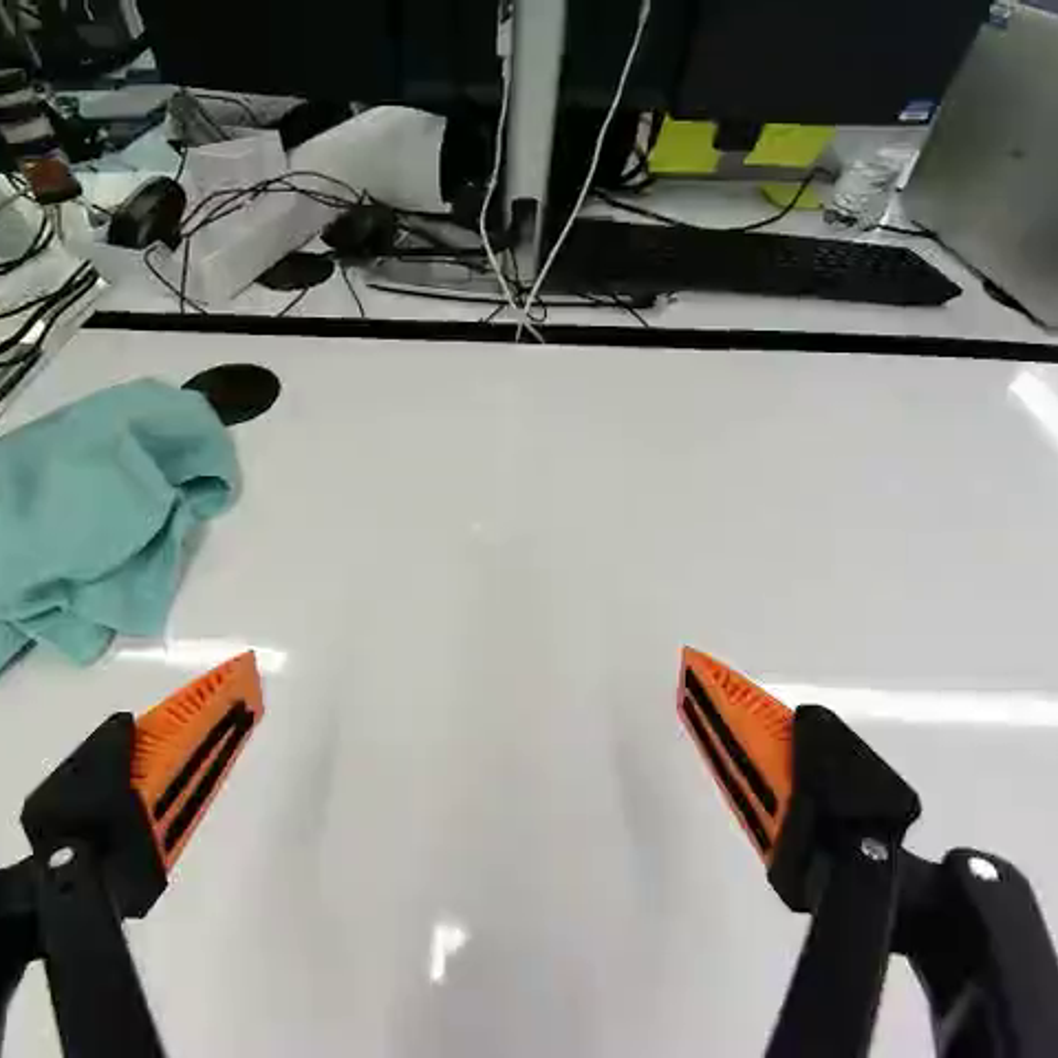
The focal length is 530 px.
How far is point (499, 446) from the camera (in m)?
0.429
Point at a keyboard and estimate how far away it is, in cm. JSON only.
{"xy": [616, 258], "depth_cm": 57.1}
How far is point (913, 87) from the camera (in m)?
0.480
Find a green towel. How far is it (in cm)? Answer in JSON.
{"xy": [47, 541], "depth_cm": 31.0}
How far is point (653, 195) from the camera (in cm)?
73.3
